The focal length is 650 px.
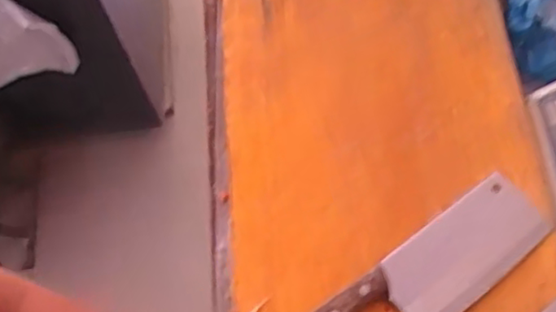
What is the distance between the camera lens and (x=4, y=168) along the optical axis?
1722 millimetres

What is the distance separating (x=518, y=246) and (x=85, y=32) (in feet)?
3.186

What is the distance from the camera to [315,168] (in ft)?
2.455

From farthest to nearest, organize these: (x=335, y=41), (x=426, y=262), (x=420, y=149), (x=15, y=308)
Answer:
(x=335, y=41), (x=420, y=149), (x=426, y=262), (x=15, y=308)

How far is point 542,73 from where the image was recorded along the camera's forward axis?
805 millimetres

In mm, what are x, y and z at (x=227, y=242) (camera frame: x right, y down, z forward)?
(-59, 102, 762)

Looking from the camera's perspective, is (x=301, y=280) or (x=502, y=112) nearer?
(x=301, y=280)

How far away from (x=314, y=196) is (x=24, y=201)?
144.9cm

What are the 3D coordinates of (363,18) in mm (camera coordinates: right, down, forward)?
(111, -178, 840)

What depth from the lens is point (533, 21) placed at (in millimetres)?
785

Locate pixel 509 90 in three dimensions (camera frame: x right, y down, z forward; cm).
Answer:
(28.1, -8.0, 78.6)

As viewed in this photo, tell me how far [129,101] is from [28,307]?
3.870ft

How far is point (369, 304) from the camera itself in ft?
2.217

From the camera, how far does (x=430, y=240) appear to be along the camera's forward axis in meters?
0.688

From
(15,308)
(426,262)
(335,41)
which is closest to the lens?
(15,308)

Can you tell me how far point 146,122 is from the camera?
1.611m

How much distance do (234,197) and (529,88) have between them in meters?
0.396

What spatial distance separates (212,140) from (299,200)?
0.155 metres

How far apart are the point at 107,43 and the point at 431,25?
774 mm

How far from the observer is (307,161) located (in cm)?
75.6

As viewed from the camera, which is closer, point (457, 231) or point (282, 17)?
point (457, 231)

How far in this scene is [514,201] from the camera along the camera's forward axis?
72.2 cm

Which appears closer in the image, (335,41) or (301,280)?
(301,280)
